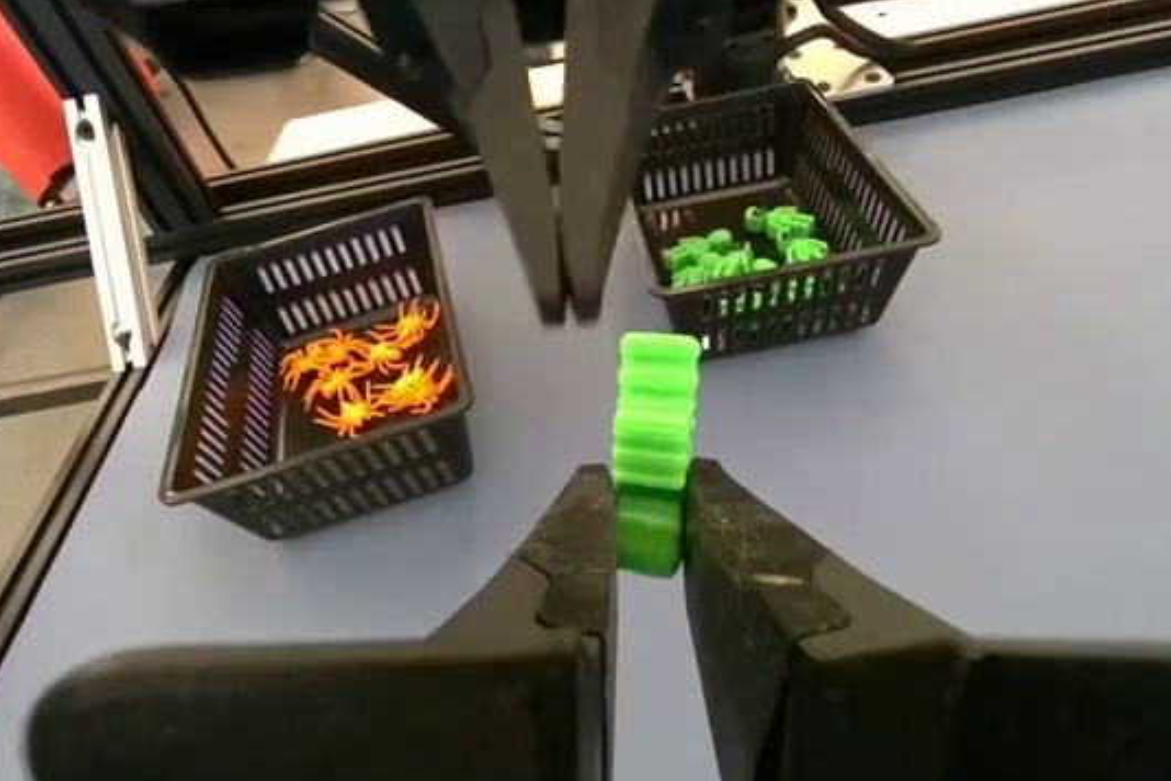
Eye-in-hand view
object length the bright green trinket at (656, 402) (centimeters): 3
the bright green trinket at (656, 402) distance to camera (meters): 0.10
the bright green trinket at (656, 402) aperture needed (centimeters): 1
